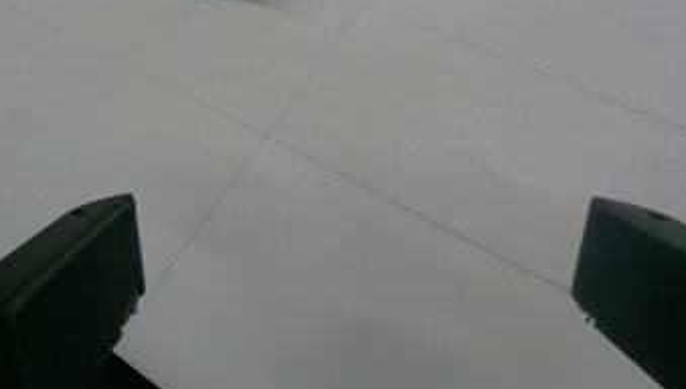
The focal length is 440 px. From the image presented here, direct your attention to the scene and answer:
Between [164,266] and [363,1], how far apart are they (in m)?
0.17

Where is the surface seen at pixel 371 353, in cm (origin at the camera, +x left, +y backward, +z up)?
(-1.0, -16.6, -5.9)

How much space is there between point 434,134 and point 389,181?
3.1 centimetres

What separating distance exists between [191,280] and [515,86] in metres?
0.17

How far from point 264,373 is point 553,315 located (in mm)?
111

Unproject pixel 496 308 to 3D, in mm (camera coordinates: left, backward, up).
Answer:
(-59, -173, -44)

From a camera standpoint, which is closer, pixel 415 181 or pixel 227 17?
pixel 415 181

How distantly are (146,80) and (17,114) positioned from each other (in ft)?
0.22

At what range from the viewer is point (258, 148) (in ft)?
0.65

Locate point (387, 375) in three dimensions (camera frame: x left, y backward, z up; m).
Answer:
(-0.016, -0.163, -0.066)

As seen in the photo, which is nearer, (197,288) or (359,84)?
(197,288)

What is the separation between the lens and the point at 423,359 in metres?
0.17

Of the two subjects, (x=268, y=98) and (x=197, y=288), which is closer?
(x=197, y=288)

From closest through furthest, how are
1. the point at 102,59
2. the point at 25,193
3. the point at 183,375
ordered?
1. the point at 183,375
2. the point at 25,193
3. the point at 102,59

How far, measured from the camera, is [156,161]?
7.75 inches

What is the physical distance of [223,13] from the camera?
231 millimetres

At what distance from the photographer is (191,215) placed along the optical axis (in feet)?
0.61

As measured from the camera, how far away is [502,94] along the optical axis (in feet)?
0.69

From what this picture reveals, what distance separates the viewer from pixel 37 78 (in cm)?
21.6

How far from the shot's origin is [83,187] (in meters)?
0.19

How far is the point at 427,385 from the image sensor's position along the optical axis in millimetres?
162

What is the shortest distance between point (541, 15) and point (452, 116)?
0.08 meters

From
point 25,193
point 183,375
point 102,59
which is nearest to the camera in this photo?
point 183,375
